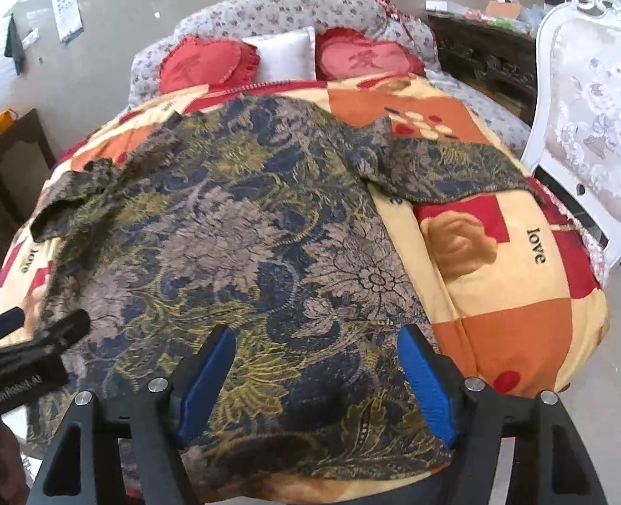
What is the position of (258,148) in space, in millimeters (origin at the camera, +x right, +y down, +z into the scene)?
(-80, -158, 401)

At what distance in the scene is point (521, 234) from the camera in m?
0.291

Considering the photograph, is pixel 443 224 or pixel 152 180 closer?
pixel 443 224

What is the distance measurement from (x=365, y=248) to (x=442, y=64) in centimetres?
135.4

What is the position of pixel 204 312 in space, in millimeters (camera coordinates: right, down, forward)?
(-92, 52, 225)

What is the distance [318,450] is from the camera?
0.164 meters

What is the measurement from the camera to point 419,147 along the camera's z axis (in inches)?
16.06

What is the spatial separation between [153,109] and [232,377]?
61.9cm

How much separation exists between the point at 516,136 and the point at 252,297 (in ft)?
2.632

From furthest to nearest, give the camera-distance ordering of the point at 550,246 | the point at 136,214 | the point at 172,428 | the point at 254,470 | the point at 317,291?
the point at 136,214 → the point at 550,246 → the point at 317,291 → the point at 254,470 → the point at 172,428

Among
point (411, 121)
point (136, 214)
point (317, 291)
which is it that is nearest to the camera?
point (317, 291)

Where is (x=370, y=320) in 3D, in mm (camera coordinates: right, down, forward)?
(48, 54, 216)

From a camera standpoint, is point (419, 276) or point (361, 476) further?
point (419, 276)

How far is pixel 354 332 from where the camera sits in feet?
0.652

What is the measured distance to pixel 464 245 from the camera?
311mm

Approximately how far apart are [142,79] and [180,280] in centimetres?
109.3

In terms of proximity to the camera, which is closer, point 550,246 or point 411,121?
point 550,246

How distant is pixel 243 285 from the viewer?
0.243 meters

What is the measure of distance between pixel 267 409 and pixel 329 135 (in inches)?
14.21

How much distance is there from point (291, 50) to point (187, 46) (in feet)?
1.306

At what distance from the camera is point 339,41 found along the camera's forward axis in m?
0.844

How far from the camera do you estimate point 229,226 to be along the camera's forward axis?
0.302 m

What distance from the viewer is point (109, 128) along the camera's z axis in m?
0.542
